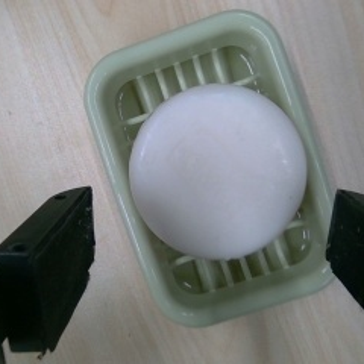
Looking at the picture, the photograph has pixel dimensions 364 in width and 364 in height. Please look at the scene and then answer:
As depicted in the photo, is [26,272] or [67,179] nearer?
[26,272]

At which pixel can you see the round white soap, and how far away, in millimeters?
(218,181), 113 millimeters

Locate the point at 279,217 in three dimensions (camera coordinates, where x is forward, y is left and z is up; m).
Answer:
(0.114, -0.034, -0.012)

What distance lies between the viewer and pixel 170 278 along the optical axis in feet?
0.482

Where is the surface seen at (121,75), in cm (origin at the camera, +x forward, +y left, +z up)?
(13.4, 2.5, 4.4)

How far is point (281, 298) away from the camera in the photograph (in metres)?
0.138

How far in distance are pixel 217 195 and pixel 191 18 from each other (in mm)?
98

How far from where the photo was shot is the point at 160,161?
0.114 m

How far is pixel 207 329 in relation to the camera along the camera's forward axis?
17.4 cm

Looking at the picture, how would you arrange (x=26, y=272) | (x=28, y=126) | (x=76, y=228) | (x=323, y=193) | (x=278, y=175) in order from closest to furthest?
(x=26, y=272) → (x=76, y=228) → (x=278, y=175) → (x=323, y=193) → (x=28, y=126)

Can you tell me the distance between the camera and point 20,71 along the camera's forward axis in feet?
0.552

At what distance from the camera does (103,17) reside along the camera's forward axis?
164mm

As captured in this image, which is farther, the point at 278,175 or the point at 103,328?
the point at 103,328

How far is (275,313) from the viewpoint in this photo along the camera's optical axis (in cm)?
17.2

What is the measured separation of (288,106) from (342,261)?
0.066 m

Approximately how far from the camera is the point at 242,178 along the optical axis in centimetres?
11.3

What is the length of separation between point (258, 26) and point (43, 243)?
11.2cm

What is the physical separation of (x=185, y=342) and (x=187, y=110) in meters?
0.126
